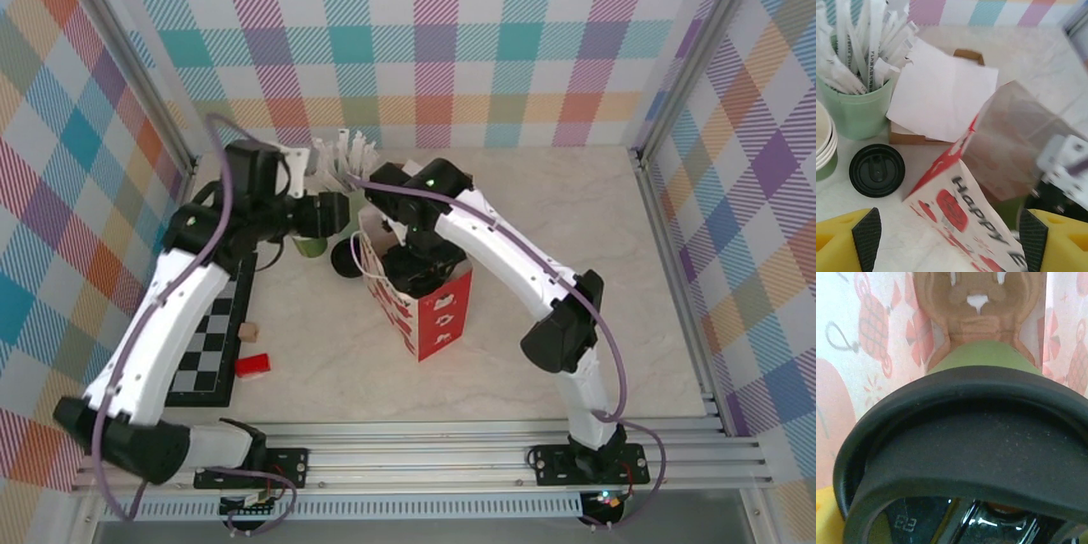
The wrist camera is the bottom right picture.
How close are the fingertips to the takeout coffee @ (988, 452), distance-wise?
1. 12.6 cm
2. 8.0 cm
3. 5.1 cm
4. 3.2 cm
3. 5.1 cm
